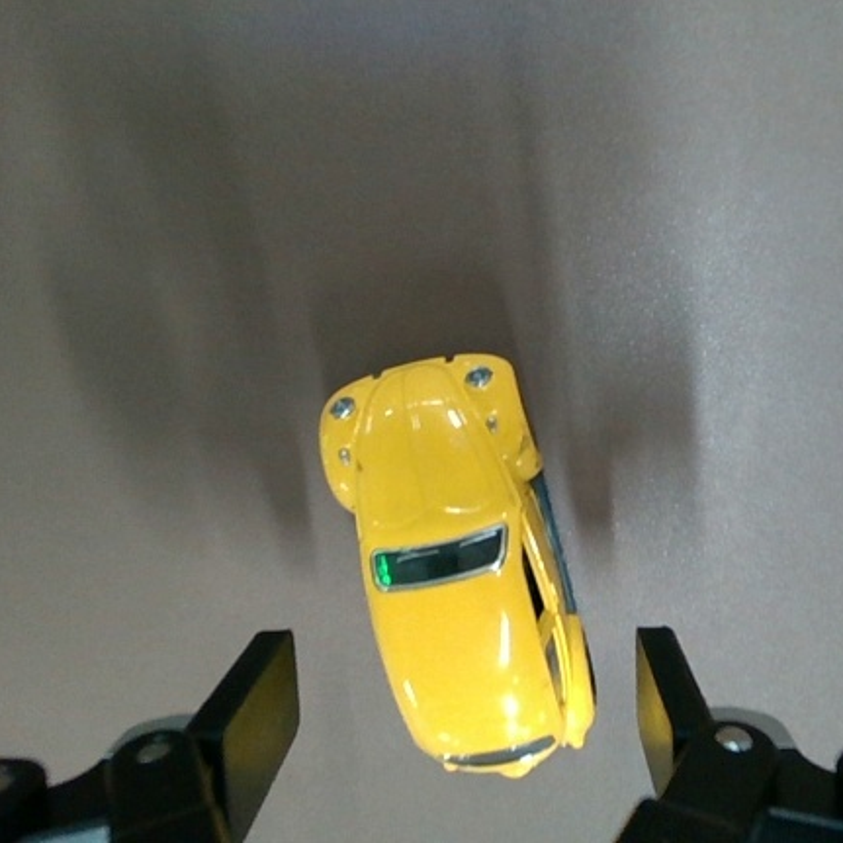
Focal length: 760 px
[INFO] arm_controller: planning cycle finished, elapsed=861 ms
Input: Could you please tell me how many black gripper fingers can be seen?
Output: Two gripper fingers
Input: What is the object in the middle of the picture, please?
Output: It is a yellow toy car with a rounded body.
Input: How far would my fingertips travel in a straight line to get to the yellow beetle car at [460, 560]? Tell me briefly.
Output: Around 31 millimetres to the yellow beetle car at [460, 560].
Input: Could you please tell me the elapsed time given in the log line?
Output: 861 ms
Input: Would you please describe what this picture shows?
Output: A yellow toy car sits on a plain grey surface, with two black gripper fingers at the bottom corners and soft shadows around it.
